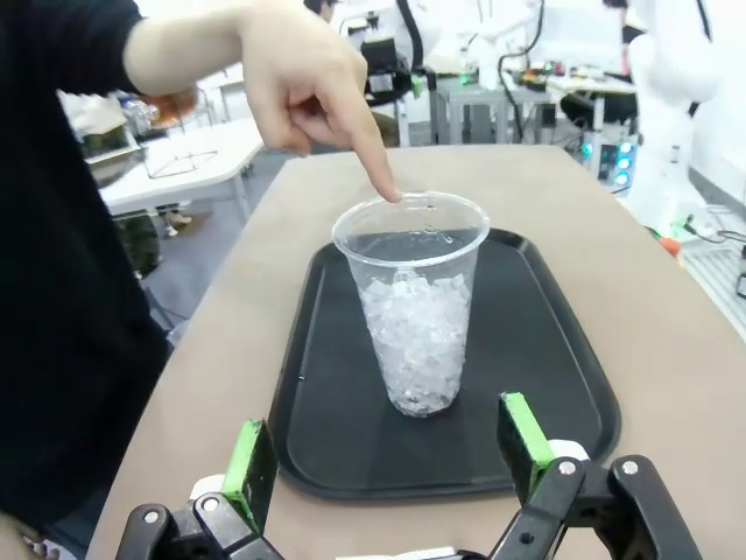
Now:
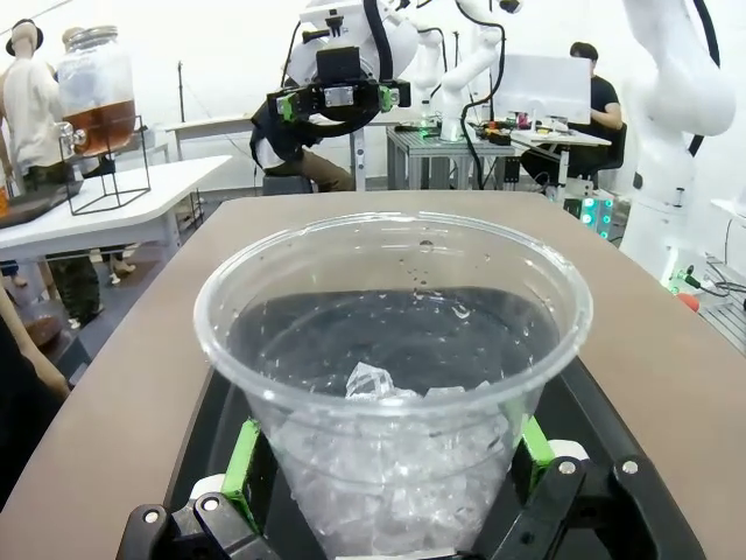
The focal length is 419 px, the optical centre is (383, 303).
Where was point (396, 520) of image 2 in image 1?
[416, 329]
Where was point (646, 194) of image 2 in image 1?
[646, 151]
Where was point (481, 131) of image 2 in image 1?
[519, 78]
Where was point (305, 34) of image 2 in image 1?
[350, 29]
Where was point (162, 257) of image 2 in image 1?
[215, 208]
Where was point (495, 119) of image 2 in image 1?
[532, 67]
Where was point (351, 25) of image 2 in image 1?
[387, 19]
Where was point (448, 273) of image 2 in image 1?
[443, 223]
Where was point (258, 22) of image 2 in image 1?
out of view
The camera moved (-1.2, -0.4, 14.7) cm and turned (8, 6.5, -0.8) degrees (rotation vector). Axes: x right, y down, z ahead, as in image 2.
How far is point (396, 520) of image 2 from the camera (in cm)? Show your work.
In image 1: (416, 329)
Lens distortion: too large to triangulate
Depth by eye: about 9.5 cm
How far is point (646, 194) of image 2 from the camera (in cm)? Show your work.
In image 1: (646, 151)
Lens distortion: too large to triangulate
Depth by eye: about 58.7 cm
